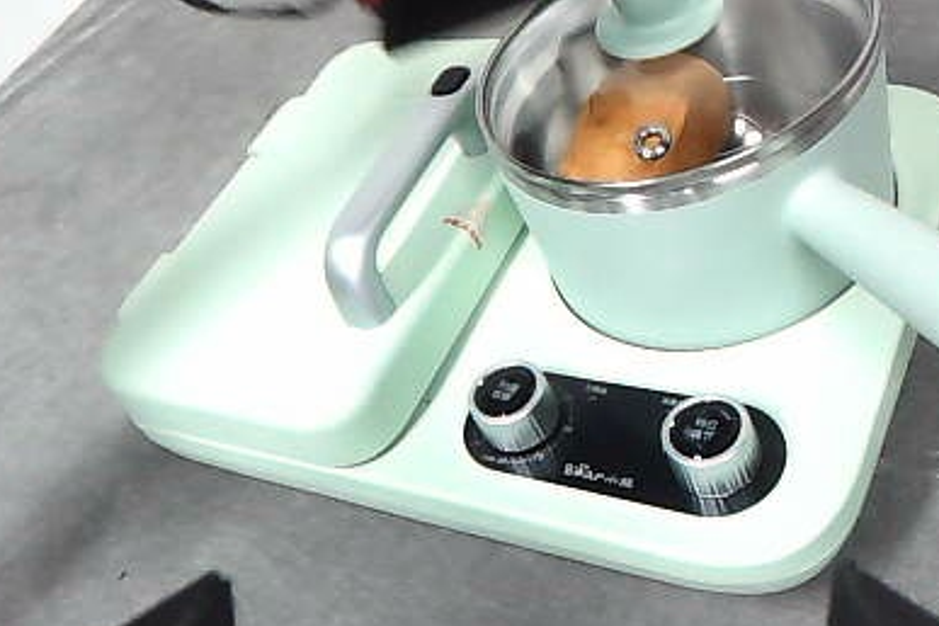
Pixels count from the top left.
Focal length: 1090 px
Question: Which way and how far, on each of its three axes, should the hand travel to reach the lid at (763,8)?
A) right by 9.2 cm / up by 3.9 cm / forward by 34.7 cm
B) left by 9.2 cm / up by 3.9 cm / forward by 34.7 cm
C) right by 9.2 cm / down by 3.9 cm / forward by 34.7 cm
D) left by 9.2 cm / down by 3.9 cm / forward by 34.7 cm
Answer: A)

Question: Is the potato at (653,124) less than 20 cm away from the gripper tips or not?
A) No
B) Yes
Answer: A)

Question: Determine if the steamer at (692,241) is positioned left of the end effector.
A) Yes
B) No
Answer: B)

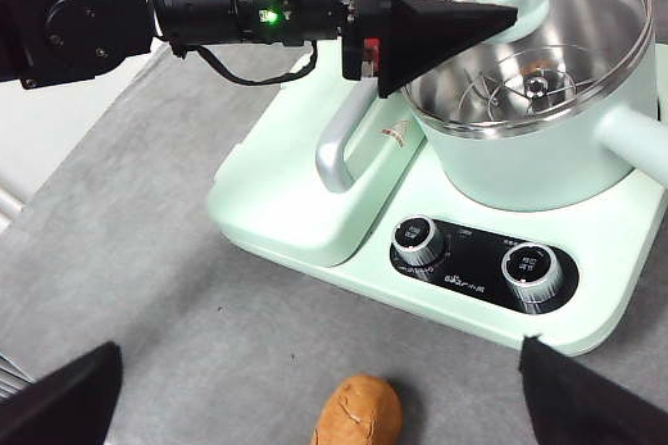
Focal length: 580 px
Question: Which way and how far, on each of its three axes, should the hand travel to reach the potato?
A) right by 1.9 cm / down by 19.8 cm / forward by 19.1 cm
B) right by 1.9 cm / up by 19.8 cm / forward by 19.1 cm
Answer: A)

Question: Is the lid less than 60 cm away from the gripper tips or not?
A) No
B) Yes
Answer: B)

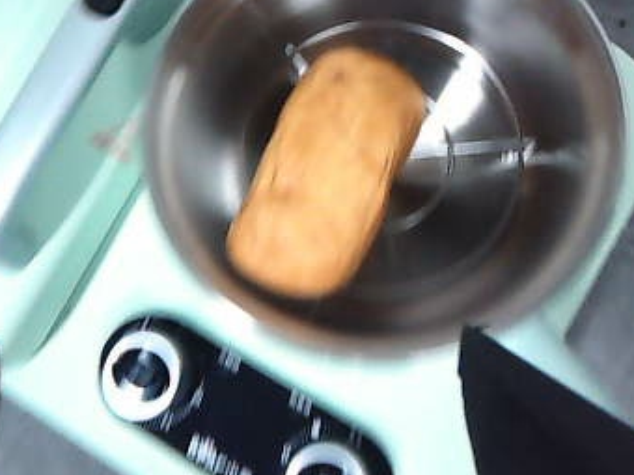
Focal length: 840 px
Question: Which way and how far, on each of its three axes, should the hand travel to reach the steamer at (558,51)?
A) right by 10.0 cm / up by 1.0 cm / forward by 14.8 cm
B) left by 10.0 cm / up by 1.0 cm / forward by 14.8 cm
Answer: A)

